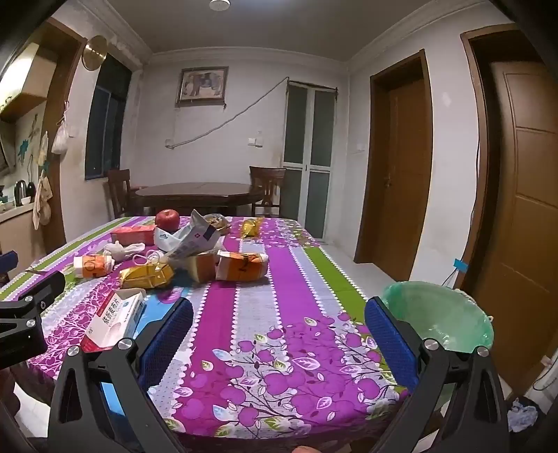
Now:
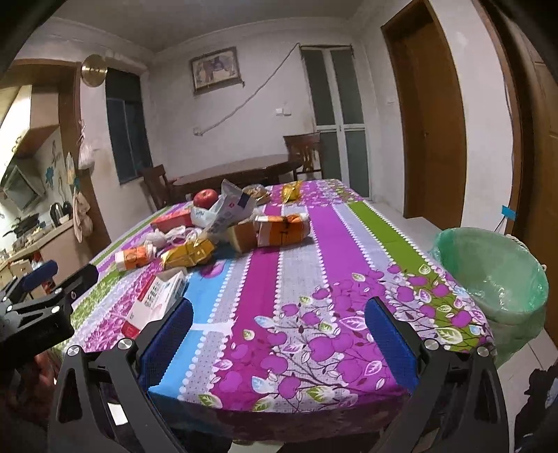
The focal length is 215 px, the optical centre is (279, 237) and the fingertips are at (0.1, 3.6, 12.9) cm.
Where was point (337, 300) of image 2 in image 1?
[290, 341]
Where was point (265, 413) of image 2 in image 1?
[226, 439]
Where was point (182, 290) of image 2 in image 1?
[140, 312]
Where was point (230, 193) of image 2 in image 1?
[198, 224]
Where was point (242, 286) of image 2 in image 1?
[200, 317]
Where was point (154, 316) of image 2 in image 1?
[112, 334]
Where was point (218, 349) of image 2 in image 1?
[178, 376]
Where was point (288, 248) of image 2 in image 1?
[244, 286]
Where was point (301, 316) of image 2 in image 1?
[256, 353]
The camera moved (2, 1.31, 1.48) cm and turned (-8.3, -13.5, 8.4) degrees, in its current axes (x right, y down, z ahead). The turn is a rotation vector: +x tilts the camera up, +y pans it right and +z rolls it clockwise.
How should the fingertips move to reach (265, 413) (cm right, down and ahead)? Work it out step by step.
Same point in image 1: (226, 439)
Lens distortion: too large to triangulate
Depth ≈ 11.4 cm
Right of the camera ≈ -1.0 cm
Down from the camera ≈ 12.6 cm
From the fingertips = (right, down, depth) − fingertips = (-1.0, 12.6, 11.4) − (0.1, 3.6, 12.9) = (-1.1, 9.0, -1.5) cm
Between the fingers? no
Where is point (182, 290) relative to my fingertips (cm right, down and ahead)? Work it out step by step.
Same point in image 1: (140, 312)
Lens distortion: too large to triangulate
Depth ≈ 27.4 cm
Right of the camera ≈ -13.6 cm
Down from the camera ≈ 7.5 cm
From the fingertips = (right, down, depth) − fingertips = (-13.6, 7.5, 27.4) − (0.1, 3.6, 12.9) = (-13.7, 3.9, 14.5) cm
Between the fingers? no
